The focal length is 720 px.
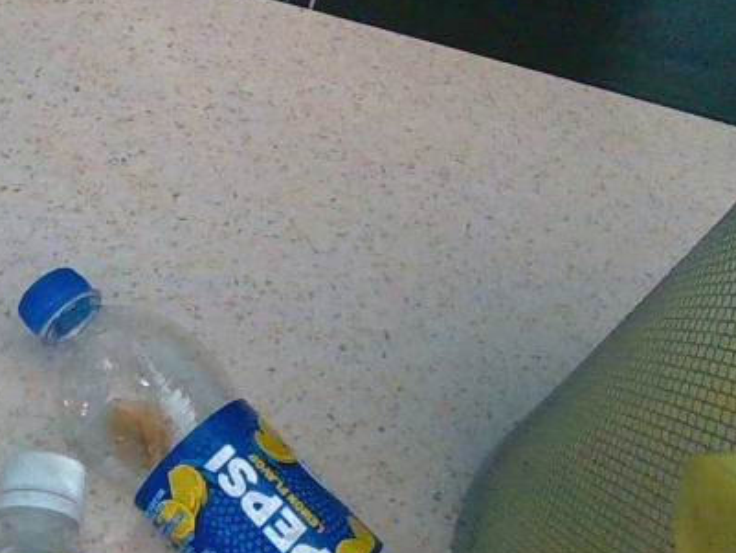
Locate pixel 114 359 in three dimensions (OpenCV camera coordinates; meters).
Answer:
(-0.098, 0.032, 0.273)

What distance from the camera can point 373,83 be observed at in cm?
49.4

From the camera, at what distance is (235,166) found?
0.413m

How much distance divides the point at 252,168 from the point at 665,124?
347mm

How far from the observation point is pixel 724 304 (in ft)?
0.612

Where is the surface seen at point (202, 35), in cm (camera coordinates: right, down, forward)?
(-11.2, -16.3, 46.7)

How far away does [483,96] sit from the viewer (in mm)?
524

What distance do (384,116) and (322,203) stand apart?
9.6 cm

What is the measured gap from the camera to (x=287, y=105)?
0.455 metres

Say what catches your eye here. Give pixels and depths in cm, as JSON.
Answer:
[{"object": "blue-labelled Pepsi bottle", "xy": [248, 509], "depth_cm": 25.3}]

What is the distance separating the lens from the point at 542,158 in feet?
1.654

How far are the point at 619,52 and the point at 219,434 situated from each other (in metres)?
0.444

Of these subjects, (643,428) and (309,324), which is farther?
(309,324)

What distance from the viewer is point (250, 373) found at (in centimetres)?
34.5

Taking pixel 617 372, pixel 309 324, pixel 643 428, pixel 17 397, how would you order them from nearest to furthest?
pixel 643 428 < pixel 617 372 < pixel 17 397 < pixel 309 324

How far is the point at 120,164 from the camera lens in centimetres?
38.7
